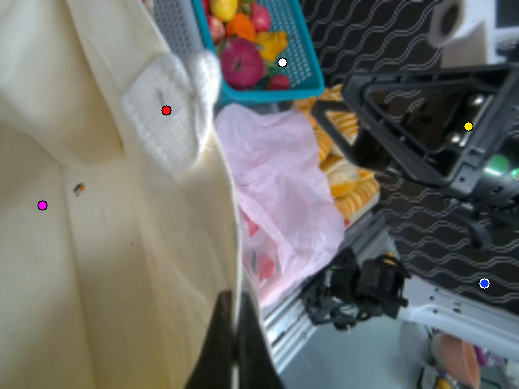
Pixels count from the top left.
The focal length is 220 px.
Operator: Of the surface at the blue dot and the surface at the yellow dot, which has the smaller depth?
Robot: The surface at the yellow dot
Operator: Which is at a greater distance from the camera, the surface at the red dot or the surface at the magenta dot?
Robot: The surface at the magenta dot
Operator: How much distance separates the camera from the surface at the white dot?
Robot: 50.6 centimeters
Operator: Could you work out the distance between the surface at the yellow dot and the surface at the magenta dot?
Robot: 41.2 centimeters
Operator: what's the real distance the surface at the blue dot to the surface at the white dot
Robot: 68.2 centimeters
